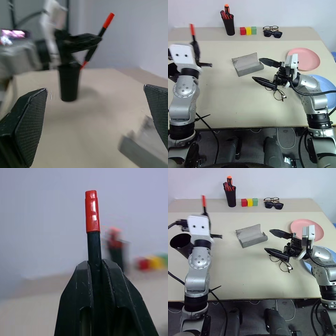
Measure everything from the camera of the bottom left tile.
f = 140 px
Which sits in front relative to the camera, the surface at (x=113, y=298) or the surface at (x=97, y=249)? Reply in plain English.
Of the surface at (x=97, y=249) and the surface at (x=113, y=298), the one nearer the lens is the surface at (x=113, y=298).

Figure out whether the surface at (x=129, y=294) or the slim black marker at (x=93, y=220) is nearer the camera. Reply in plain English.
Between the slim black marker at (x=93, y=220) and the surface at (x=129, y=294), the one closer to the camera is the surface at (x=129, y=294).

Where along the depth axis is the surface at (x=78, y=297), counting from the camera? Reply in plain English.
Looking through the camera, the surface at (x=78, y=297) is about 64 mm away.

How much distance separates the camera from the surface at (x=105, y=268)? Reply in plain English.
The depth of the surface at (x=105, y=268) is 81 mm.

Estimate the camera's range to the surface at (x=85, y=268). Reply in plain English.
The depth of the surface at (x=85, y=268) is 86 mm.

